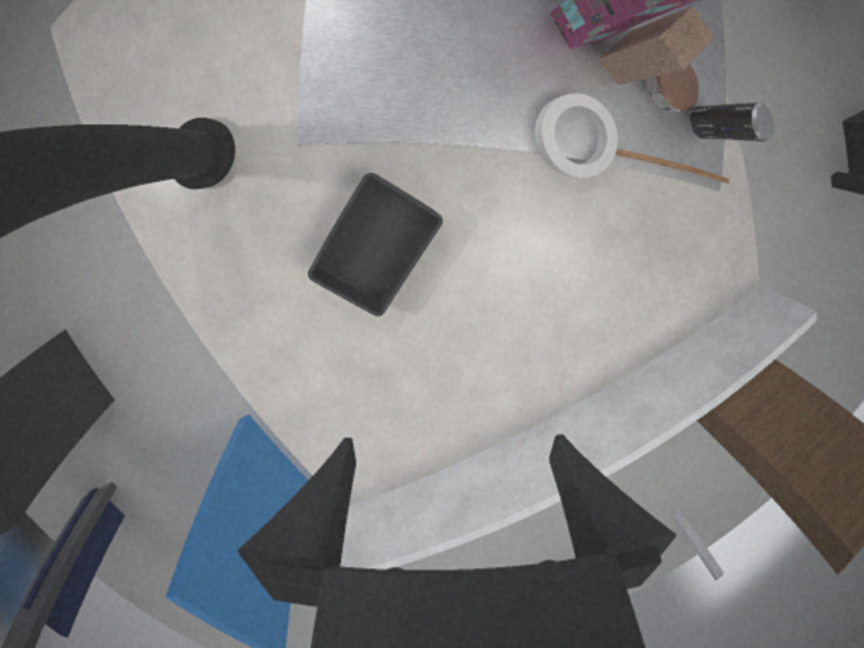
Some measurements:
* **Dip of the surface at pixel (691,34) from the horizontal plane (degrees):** 0°
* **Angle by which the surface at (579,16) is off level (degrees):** 90°
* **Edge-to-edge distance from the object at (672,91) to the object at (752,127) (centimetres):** 2 centimetres
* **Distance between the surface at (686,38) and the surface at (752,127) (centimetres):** 15 centimetres
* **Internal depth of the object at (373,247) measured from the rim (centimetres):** 4 centimetres
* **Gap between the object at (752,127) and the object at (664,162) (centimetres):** 5 centimetres
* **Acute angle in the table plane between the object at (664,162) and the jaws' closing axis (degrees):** 1°
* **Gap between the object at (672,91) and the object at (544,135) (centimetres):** 9 centimetres
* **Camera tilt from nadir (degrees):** 24°
